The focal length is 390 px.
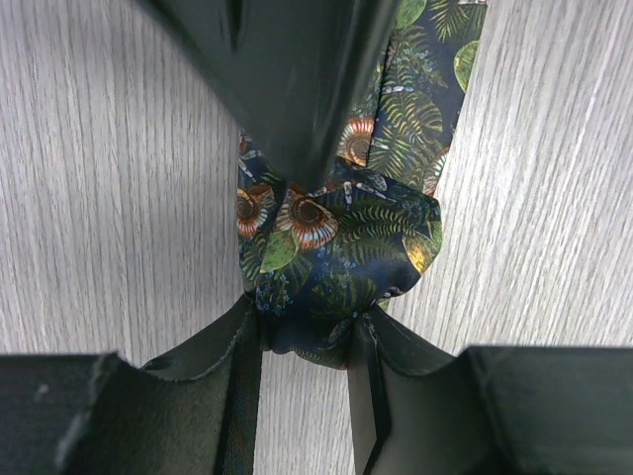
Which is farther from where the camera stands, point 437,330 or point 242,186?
point 437,330

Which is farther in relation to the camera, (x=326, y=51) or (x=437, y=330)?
(x=437, y=330)

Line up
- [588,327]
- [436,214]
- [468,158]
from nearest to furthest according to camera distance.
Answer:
1. [436,214]
2. [468,158]
3. [588,327]

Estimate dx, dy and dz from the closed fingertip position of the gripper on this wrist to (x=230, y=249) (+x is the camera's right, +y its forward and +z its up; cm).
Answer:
(-3.1, 0.4, 1.4)

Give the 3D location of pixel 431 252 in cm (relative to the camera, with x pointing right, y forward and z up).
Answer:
(3.4, 11.7, -0.4)

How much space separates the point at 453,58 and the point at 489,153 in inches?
1.60

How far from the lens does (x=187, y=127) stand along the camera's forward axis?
5.49 inches

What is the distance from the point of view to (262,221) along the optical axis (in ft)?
0.417

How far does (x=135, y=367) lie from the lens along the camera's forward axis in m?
0.033

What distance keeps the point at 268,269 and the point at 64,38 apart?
4.21 inches

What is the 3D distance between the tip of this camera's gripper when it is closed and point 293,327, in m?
0.034

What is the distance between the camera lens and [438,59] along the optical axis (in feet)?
0.378

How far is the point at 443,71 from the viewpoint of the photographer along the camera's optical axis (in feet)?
0.382

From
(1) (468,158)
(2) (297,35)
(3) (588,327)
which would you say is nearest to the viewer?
(2) (297,35)

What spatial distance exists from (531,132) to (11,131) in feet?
0.622

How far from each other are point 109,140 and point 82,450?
0.137 m

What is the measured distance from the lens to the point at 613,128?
13.8cm

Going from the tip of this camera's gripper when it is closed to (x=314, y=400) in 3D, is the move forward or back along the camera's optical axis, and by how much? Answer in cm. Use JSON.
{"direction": "forward", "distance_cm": 2.6}

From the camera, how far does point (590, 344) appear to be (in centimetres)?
16.5

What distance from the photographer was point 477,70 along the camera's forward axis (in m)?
0.133

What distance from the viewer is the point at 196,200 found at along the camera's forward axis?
148mm

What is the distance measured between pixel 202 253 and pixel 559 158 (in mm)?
140

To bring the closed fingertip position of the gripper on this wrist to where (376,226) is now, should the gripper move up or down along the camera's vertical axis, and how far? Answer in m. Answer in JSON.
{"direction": "up", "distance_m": 0.022}

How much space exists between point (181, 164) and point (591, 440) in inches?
5.56

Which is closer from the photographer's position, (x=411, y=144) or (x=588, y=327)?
(x=411, y=144)

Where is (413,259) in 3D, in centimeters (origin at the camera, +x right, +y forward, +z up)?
(2.8, 11.5, -0.6)

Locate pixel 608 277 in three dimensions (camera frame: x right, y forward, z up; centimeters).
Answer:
(11.8, 15.6, -1.5)
